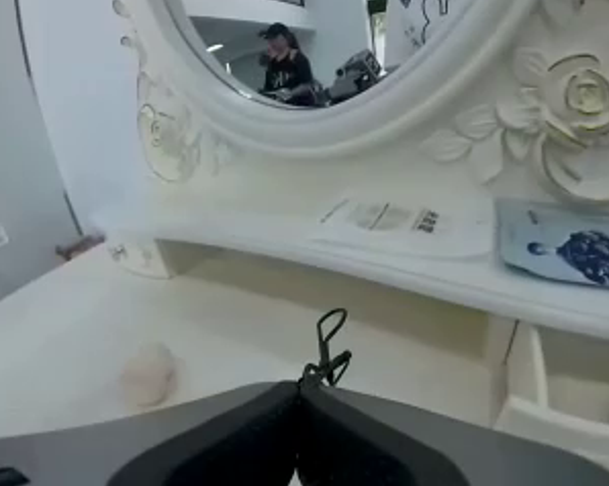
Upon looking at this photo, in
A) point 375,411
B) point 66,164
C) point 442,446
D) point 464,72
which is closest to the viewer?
point 442,446

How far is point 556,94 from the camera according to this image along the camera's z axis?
0.559 ft

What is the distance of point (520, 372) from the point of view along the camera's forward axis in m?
0.158

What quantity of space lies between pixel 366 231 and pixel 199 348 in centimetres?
19.0

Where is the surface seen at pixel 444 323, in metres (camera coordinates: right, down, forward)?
(0.126, 0.074, 0.262)

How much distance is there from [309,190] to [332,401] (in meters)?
0.272

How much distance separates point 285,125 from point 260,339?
21.8 cm

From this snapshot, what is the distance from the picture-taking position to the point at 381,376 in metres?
0.227

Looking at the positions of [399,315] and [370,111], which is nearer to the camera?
[370,111]

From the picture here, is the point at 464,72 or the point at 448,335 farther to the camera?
the point at 448,335

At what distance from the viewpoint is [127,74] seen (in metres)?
0.419

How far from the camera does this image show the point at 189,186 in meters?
0.460

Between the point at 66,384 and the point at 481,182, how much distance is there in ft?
1.425

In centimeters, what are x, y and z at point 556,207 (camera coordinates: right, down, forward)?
(21.2, -2.7, 21.5)

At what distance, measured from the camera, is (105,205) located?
737mm

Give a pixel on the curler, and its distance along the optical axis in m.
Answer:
(323, 342), 0.259 m

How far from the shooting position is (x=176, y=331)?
306 millimetres

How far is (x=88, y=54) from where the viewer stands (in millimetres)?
472
